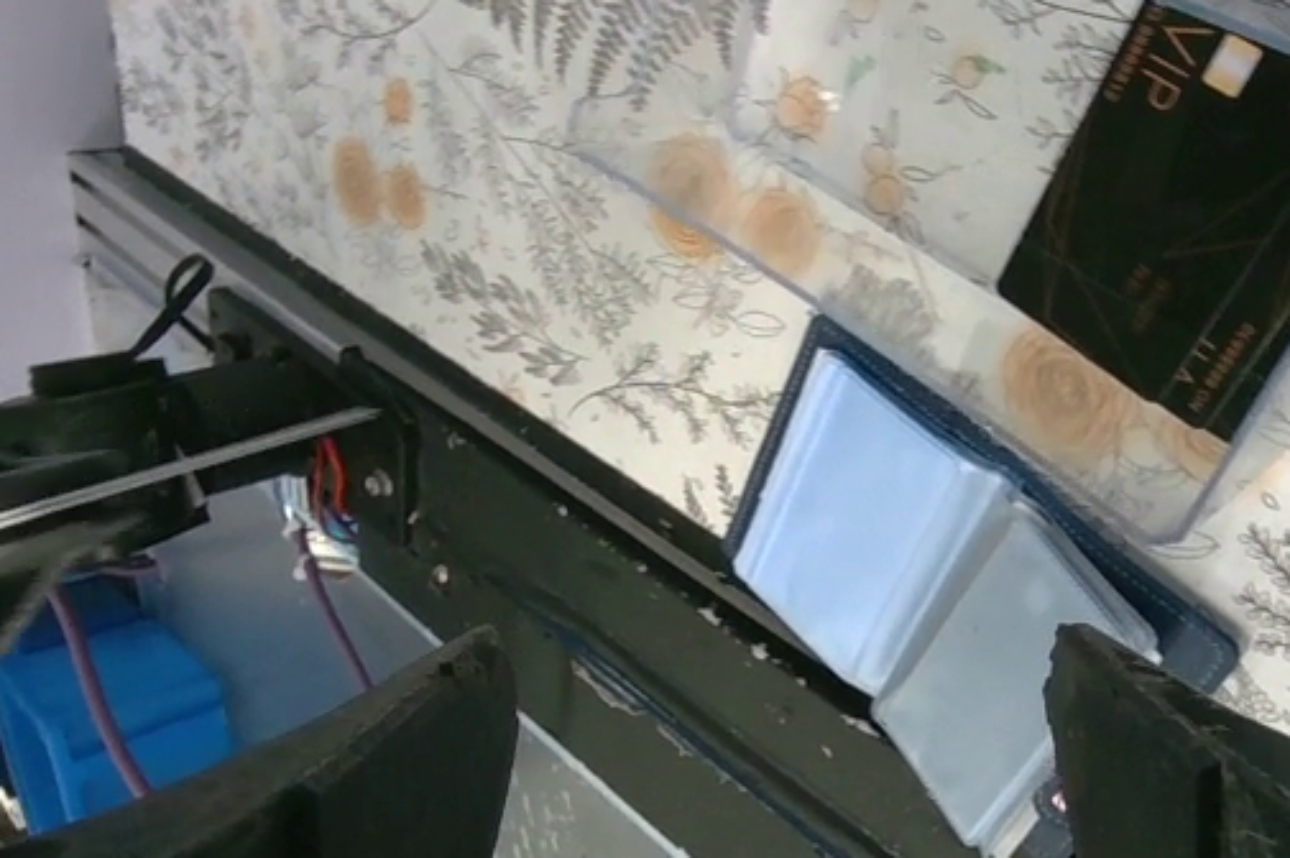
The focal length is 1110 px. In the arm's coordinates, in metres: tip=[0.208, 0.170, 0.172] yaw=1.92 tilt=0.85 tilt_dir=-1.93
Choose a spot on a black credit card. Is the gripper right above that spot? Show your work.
Black credit card: pixel (1240, 151)
Where the gripper would land: (1230, 395)
Error right in the picture ≈ -0.005 m
Error up in the picture ≈ 0.055 m
Picture right, in the arm's axes = (cos(yaw), sin(yaw)) = (cos(1.92), sin(1.92)) = (-0.342, 0.940)
Picture up, in the arm's axes = (-sin(yaw), cos(yaw)) = (-0.940, -0.342)
Move = error right * picture right + error up * picture up = -0.005 * (-0.342, 0.940) + 0.055 * (-0.940, -0.342) = (-0.050, -0.024) m
New position = tip + move = (0.208, 0.170) + (-0.050, -0.024) = (0.158, 0.146) m
Distance to move = sqrt((-0.050)^2 + (-0.024)^2) = 0.055 m
Lined up (within 0.02 m)? 0.055 >= 0.02, so no
